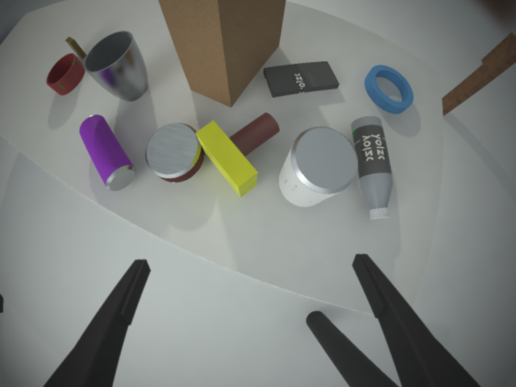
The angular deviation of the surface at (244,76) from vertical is 0 degrees.
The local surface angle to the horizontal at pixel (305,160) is 0 degrees.
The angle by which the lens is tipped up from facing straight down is 11 degrees.
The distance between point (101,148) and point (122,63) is 12.9 centimeters.
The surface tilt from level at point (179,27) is 90 degrees.
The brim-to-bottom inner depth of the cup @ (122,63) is 10.7 centimeters.
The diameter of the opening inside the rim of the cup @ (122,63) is 8.5 centimeters.
